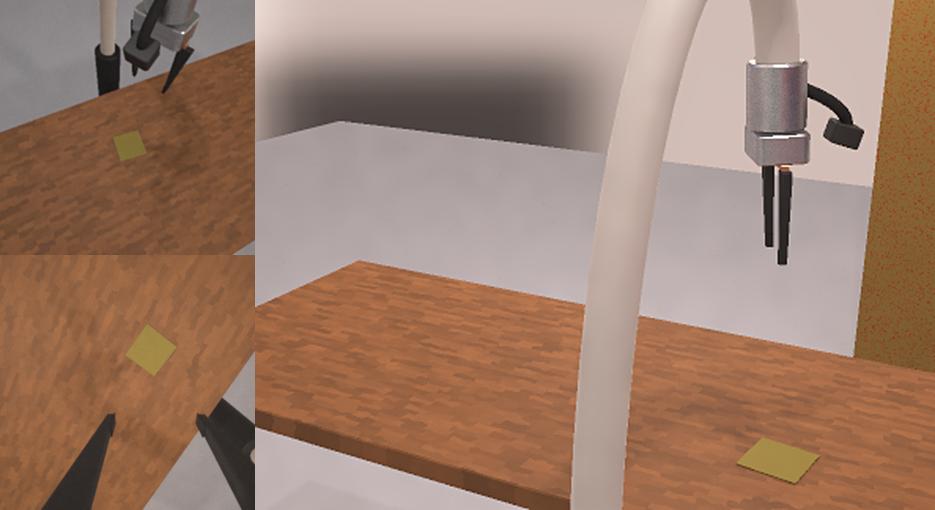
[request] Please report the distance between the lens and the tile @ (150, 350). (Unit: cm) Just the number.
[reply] 38.0
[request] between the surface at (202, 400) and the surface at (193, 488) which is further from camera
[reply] surface at (193, 488)
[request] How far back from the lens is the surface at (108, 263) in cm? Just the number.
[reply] 34.4
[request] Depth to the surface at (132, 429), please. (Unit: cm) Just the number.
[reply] 43.6
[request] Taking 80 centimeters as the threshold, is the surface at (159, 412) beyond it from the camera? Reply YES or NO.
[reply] NO
